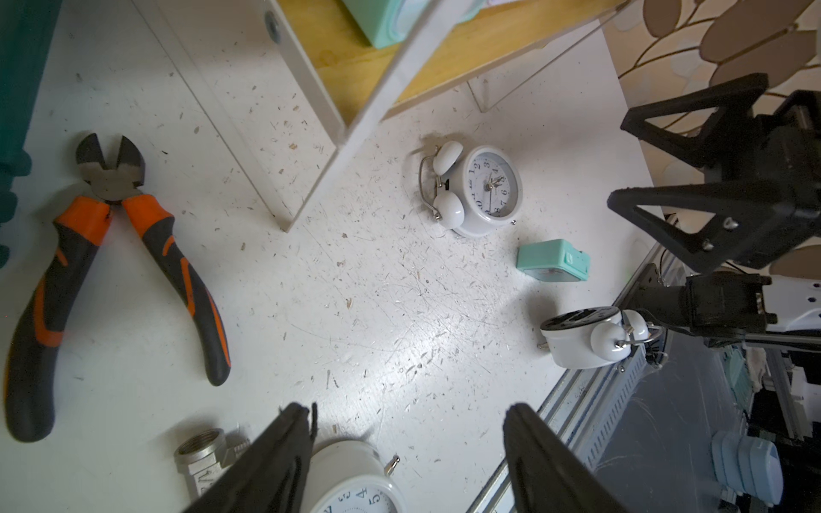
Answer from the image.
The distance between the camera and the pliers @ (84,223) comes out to 6.2 in.
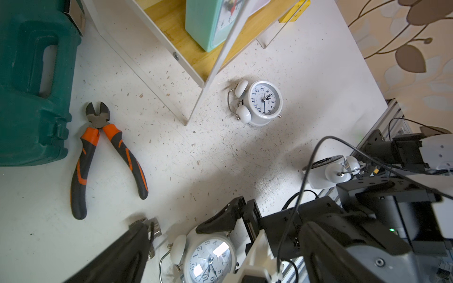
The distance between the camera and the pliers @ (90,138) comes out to 8.9 in.
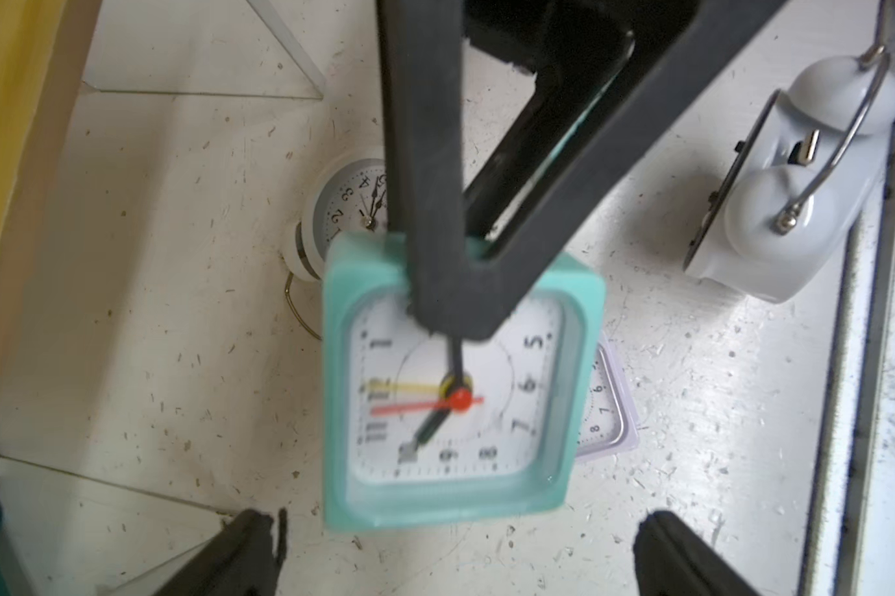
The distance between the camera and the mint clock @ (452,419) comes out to 3.8 in.
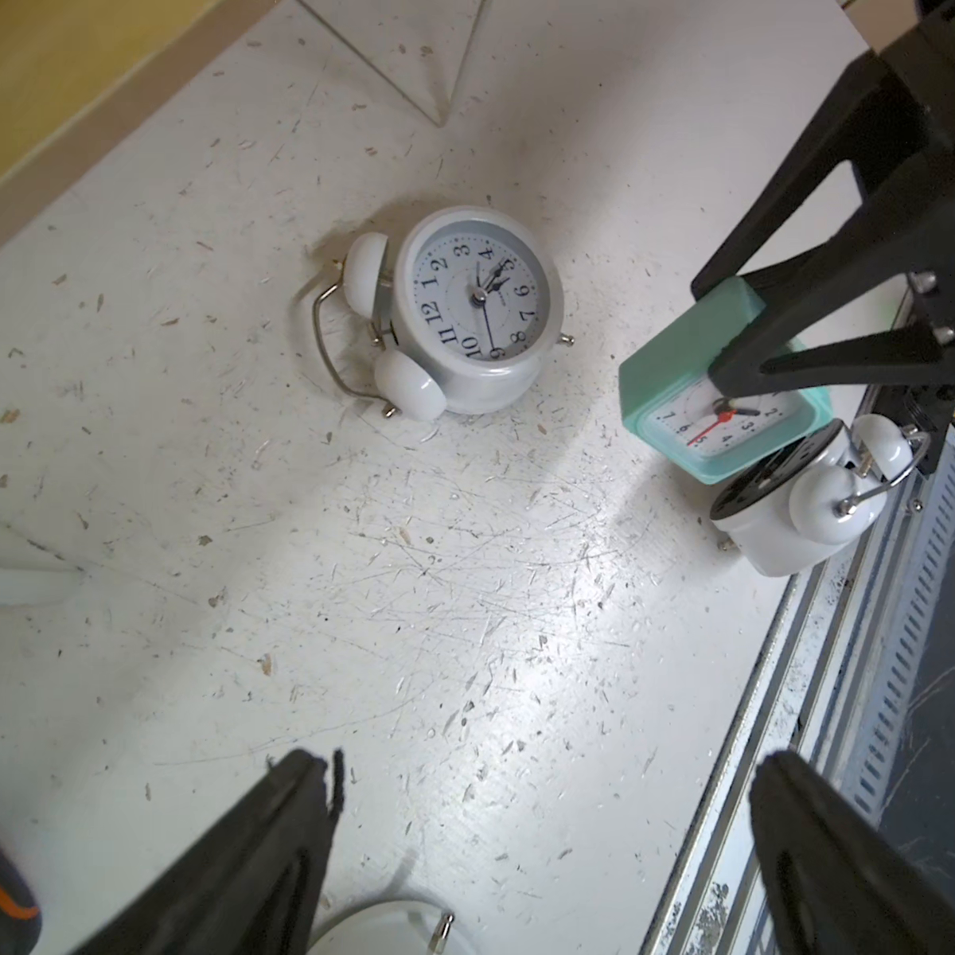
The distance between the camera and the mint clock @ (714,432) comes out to 8.1 in.
